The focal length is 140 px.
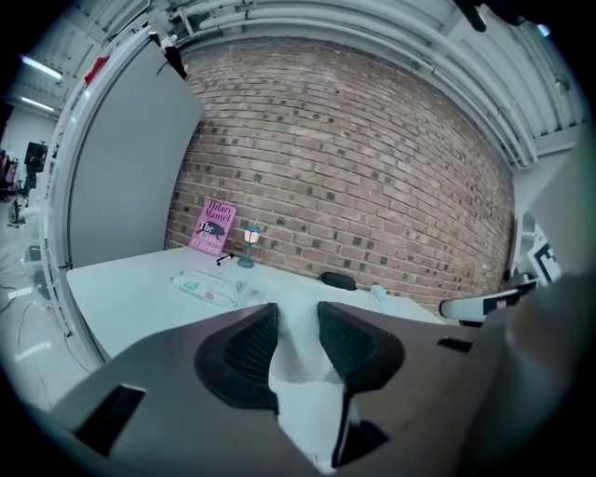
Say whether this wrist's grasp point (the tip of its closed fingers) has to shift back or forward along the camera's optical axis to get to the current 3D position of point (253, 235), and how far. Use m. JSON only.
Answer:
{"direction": "forward", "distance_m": 0.446}

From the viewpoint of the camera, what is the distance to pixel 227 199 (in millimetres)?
646

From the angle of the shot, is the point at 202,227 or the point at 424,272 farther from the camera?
the point at 424,272

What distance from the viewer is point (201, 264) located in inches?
18.21

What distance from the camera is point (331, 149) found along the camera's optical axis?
62.4cm

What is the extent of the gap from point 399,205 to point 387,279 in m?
0.407

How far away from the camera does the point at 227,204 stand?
647mm

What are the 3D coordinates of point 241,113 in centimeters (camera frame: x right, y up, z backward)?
(-31.6, 70.2, -61.0)

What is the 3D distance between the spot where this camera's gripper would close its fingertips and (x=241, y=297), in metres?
0.276

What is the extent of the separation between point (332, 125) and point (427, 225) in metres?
0.780

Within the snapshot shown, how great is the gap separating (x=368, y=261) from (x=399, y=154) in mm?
631

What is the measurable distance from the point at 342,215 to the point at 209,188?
2.246ft

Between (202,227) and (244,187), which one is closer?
(202,227)

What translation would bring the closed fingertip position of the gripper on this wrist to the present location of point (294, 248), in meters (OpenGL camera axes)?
(-0.021, 0.001, -0.550)

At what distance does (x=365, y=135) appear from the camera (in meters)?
0.616

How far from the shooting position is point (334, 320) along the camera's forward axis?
7.6 cm

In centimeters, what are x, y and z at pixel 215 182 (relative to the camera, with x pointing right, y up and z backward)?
(-42.3, 28.4, -63.9)

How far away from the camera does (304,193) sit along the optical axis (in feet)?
2.104

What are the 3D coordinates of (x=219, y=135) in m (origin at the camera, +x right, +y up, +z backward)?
(-0.434, 0.565, -0.620)

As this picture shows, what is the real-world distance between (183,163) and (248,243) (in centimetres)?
64.4

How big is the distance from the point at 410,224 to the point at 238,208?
2.970 feet

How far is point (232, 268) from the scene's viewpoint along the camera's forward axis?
517 mm

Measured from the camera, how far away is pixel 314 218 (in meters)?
0.649

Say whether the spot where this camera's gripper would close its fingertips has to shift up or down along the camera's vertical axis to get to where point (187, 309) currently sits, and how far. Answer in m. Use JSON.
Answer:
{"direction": "down", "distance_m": 0.101}
